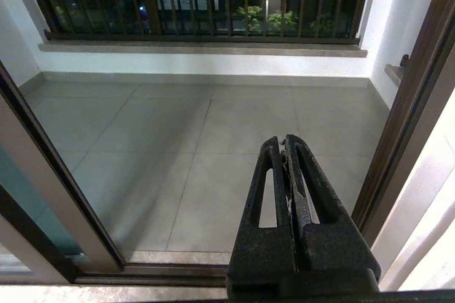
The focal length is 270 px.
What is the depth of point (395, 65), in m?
1.66
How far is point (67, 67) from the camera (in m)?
2.06
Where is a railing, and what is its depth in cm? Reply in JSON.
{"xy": [282, 21], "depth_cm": 197.0}
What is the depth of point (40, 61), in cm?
203.0
